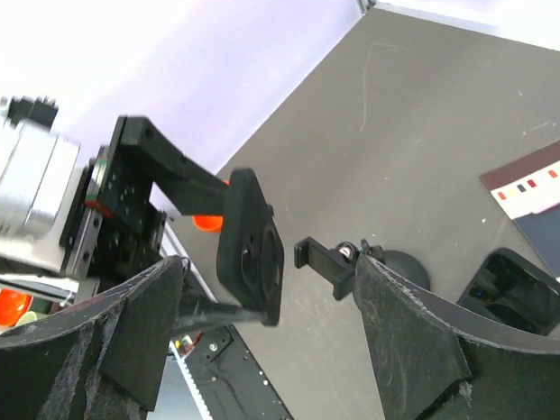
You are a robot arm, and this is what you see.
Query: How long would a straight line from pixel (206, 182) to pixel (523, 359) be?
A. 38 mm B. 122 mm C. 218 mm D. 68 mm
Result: C.
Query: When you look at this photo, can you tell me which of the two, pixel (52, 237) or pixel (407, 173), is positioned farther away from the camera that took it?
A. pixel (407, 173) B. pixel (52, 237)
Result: A.
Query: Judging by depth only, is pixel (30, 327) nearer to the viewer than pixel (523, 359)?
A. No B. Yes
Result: A.
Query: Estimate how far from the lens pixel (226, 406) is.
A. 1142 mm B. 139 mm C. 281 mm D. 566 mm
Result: D.
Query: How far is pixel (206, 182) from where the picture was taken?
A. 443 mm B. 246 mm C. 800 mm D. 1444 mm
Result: B.
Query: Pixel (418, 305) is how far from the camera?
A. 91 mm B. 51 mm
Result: A.
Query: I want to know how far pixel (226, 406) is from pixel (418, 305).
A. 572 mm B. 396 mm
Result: A.
